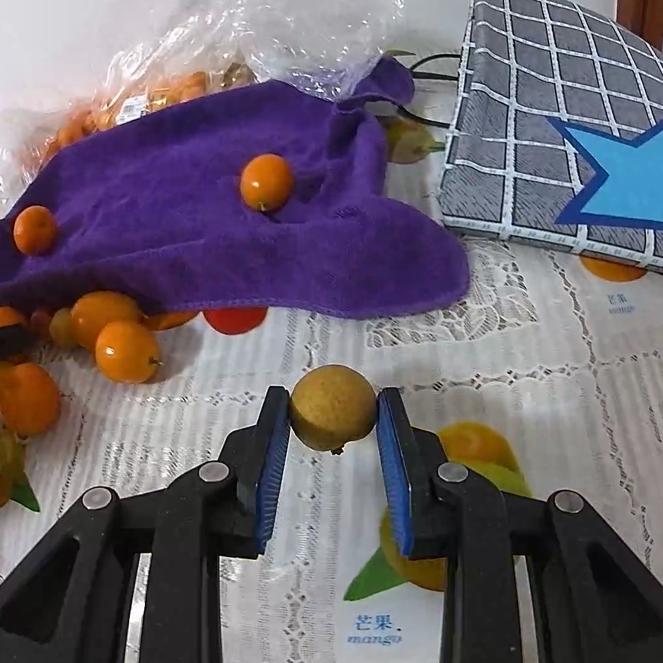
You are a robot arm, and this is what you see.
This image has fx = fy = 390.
Which one is more distant from the lens: the yellow-brown fruit at <333, 408> or the table cover at <545, 375>?
[1] the table cover
[2] the yellow-brown fruit
1
Confirm or deny: the yellow-brown fruit at <333, 408> is wider than 1 cm.
[1] Yes
[2] No
1
